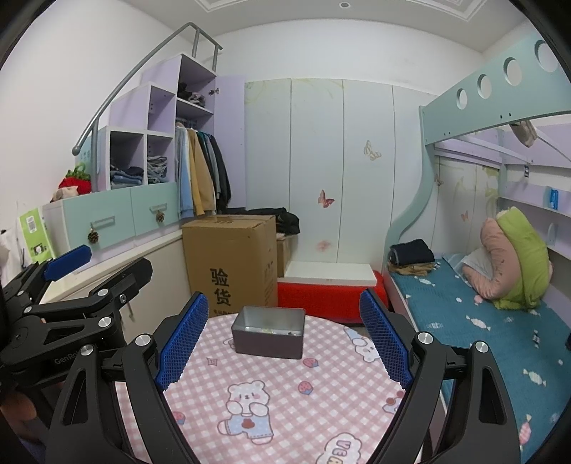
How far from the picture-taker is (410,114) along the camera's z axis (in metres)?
1.297

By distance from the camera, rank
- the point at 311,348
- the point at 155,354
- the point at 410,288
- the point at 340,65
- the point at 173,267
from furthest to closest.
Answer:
the point at 340,65 > the point at 410,288 > the point at 173,267 > the point at 311,348 > the point at 155,354

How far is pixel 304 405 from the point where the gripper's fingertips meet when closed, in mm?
296

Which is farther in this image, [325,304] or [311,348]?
[325,304]

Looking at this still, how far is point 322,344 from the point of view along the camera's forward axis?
0.443 m

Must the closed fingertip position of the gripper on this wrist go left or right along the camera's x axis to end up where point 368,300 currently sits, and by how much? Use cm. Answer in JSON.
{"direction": "right", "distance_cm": 4.4}

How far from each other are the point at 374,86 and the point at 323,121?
53.2cm

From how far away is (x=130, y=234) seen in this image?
0.881m

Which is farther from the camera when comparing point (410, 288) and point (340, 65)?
point (340, 65)

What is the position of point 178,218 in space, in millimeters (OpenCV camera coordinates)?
(-622, -114, 1234)

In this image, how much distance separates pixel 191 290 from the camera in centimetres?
121.1

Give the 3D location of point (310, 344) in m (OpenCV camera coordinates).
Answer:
(0.064, 0.237, 0.449)

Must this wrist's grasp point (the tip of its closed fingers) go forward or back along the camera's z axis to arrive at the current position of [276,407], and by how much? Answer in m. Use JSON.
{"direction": "forward", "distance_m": 0.160}

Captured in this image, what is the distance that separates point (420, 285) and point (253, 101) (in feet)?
5.968

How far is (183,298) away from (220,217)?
1.783 feet

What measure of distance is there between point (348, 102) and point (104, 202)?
167.9cm

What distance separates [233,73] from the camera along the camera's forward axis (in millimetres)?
1478

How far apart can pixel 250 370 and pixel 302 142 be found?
5.057ft

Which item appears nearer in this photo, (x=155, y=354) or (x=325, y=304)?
(x=155, y=354)

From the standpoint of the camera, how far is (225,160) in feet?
5.270

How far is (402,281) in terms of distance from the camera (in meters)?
1.268

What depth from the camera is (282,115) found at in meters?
1.519

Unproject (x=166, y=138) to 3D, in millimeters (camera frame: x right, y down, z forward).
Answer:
(-683, -593, 1094)

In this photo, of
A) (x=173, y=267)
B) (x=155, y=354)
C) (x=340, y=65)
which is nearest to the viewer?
(x=155, y=354)

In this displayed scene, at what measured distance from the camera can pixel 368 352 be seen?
0.401 m

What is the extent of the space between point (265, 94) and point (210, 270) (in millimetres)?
1389

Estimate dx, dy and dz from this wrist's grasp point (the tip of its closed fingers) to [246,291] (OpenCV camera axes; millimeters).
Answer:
(-185, 243, 988)
